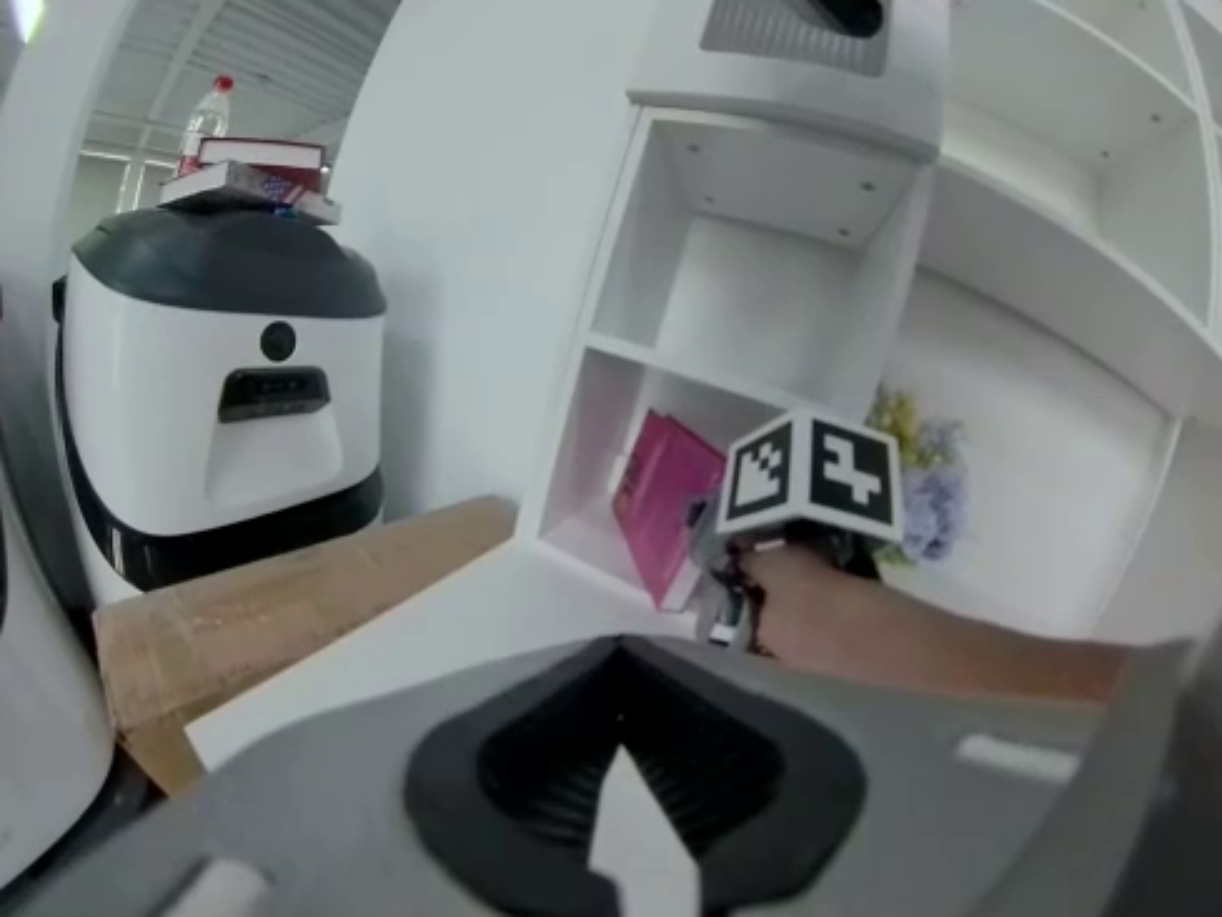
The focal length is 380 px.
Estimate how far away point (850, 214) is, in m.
0.359
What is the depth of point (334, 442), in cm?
54.8
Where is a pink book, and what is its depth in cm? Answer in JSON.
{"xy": [674, 467], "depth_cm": 44.4}
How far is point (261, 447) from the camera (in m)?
0.434
